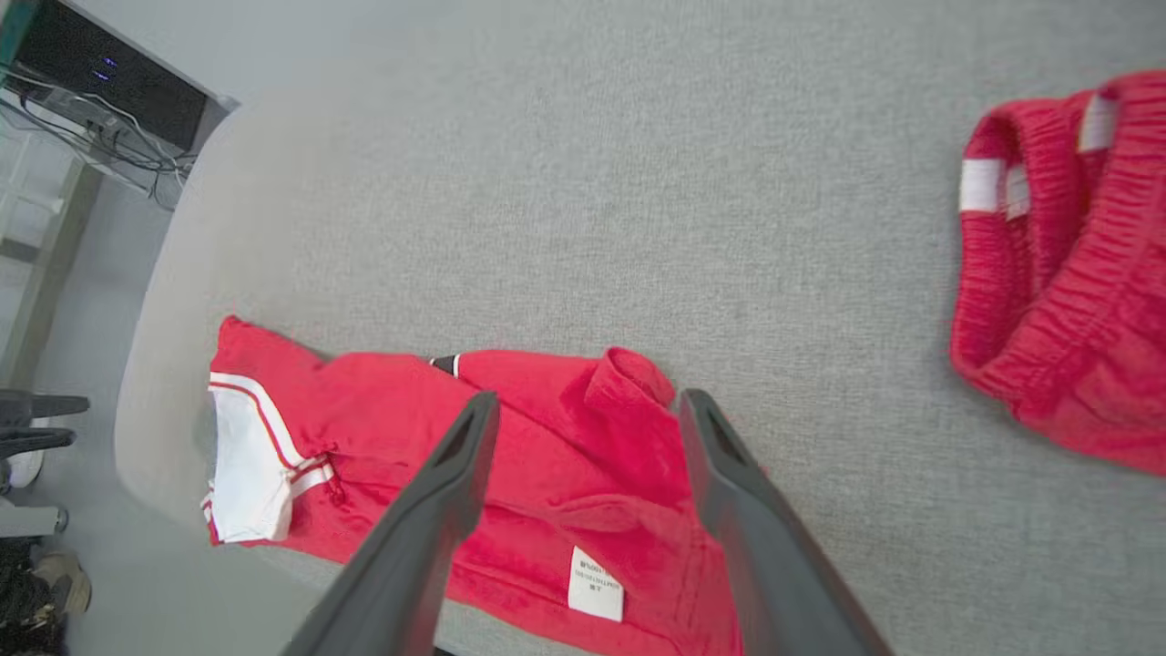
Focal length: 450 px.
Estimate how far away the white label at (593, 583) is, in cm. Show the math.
Actual size ~ 2.3 cm
Opposite edges: (570, 581), (622, 586)
Size in the image = sqrt((622 - 570)**2 + (586 - 581)**2) = 52 px
Distance = focal length * actual size / size in the image = 450 * 2.3 / 52 = 19.9 cm
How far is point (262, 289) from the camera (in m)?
0.383
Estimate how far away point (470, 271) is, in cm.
27.9
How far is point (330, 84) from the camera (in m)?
0.417
